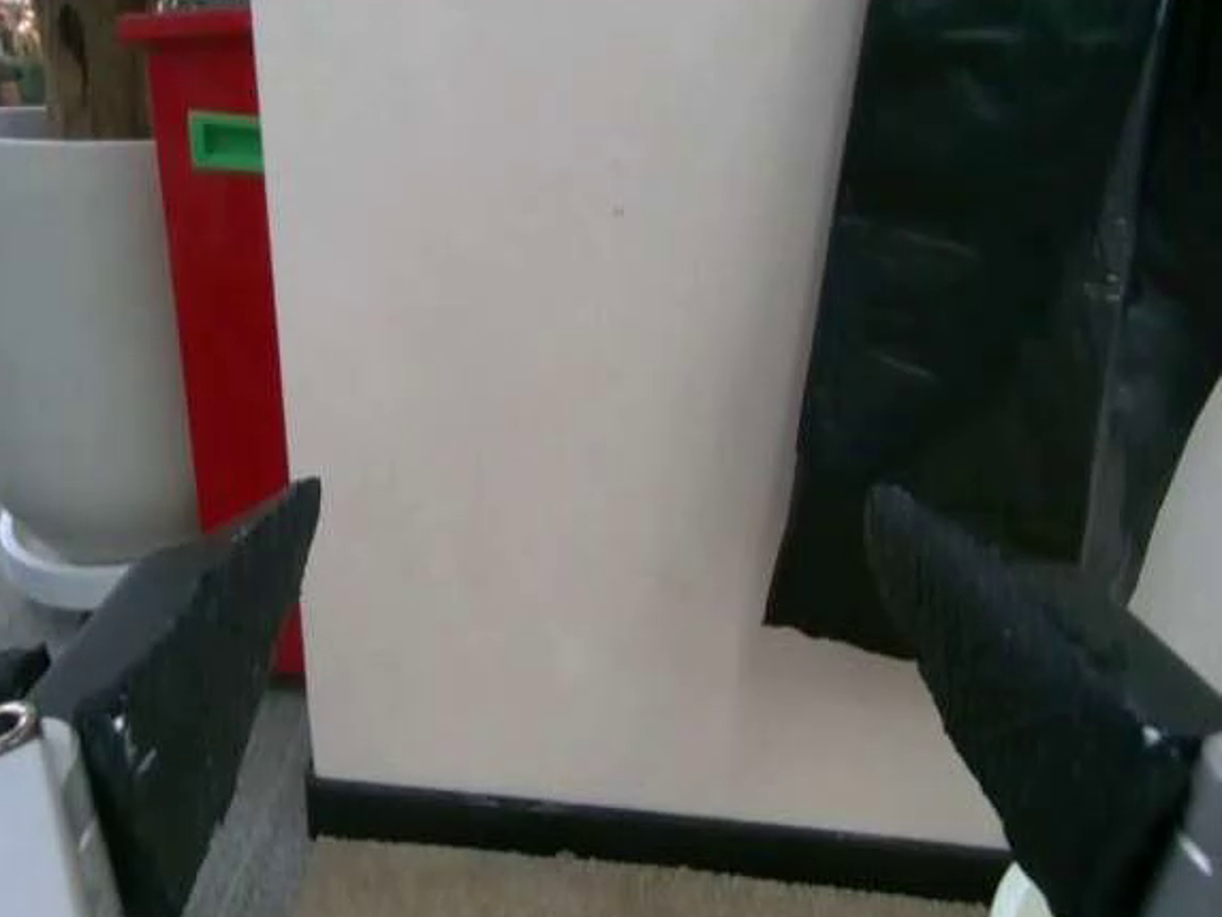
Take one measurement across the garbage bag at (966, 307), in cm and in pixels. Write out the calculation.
Real span: about 27.4 cm
Edge pixels: (824, 283), (1197, 346)
Span in pixels = sqrt((1197 - 824)^2 + (346 - 283)^2) = 378 px
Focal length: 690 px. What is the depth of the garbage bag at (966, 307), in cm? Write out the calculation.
Depth = focal length * real span / span in pixels = 690 * 27.4 / 378 = 50.0 cm
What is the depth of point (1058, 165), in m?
0.437
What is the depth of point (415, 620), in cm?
65.8
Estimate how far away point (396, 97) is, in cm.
50.9
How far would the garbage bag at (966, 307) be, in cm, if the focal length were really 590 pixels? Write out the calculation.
Depth = focal length * real span / span in pixels = 590 * 27.4 / 378 = 42.8 cm
